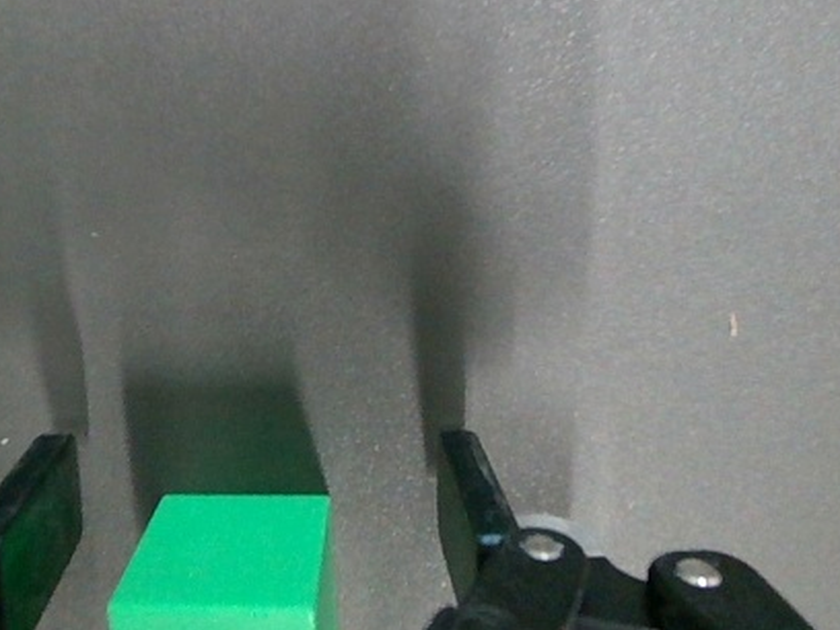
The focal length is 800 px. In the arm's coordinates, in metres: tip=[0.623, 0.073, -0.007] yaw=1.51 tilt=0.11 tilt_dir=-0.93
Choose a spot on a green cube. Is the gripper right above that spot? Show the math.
Green cube: pixel (221, 598)
Where the gripper would land: (259, 499)
Gap right in the picture ≈ -0.001 m
Gap up in the picture ≈ 0.003 m
Picture right, in the arm's axes = (cos(yaw), sin(yaw)) = (cos(1.51), sin(1.51)) = (0.061, 0.998)
Picture up, in the arm's axes = (-sin(yaw), cos(yaw)) = (-0.998, 0.061)
Move = gap right × picture right + gap up × picture up = -0.001 × (0.061, 0.998) + 0.003 × (-0.998, 0.061) = (-0.003, -0.001) m
Goal = tip + move = (0.623, 0.073) + (-0.003, -0.001) = (0.620, 0.072) m
Distance to move = √((-0.003)² + (-0.001)²) = 0.003 m
Lined up (within 0.02 m)? 0.003 < 0.02, so yes
